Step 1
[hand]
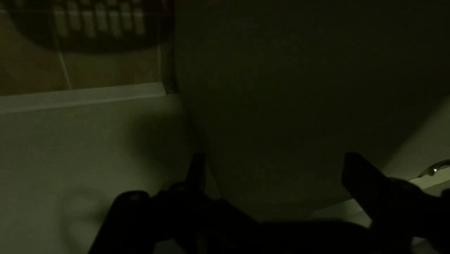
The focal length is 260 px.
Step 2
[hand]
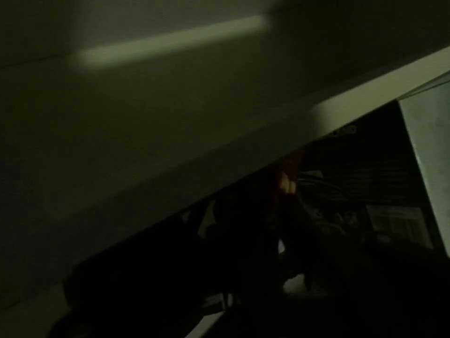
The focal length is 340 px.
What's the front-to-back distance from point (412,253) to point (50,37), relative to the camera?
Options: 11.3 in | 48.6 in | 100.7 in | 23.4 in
11.3 in
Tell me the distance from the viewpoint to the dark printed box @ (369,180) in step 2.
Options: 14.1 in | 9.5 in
9.5 in
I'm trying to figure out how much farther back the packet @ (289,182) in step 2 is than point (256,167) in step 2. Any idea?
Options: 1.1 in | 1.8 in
1.8 in
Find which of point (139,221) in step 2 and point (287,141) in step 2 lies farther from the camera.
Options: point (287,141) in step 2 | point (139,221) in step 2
point (287,141) in step 2
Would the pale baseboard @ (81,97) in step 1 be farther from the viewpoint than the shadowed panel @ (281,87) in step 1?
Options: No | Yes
Yes
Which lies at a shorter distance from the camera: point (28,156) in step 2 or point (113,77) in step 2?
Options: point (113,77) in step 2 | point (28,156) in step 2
point (28,156) in step 2
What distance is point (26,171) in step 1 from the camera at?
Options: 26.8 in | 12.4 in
26.8 in
